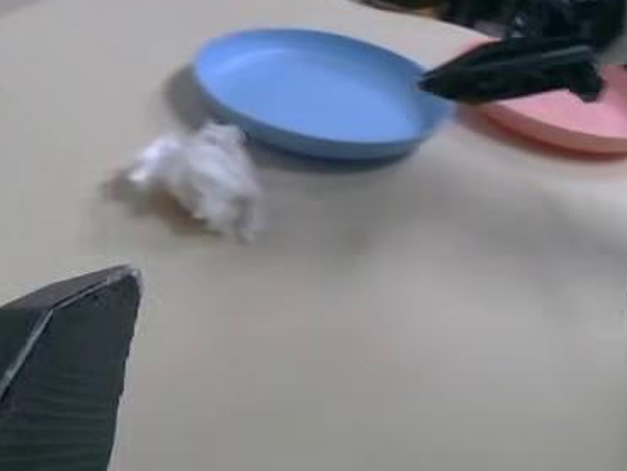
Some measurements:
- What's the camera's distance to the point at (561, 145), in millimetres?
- The point at (561, 145) sits about 506 mm away.
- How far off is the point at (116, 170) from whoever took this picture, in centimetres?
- Roughly 38.7 cm.
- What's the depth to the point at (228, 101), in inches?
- The point at (228, 101) sits about 18.3 in away.
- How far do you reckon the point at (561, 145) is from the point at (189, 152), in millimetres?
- About 297 mm, straight-line.
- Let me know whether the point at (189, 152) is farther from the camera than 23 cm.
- Yes.
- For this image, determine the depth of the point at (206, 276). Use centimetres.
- Looks like 32.8 cm.
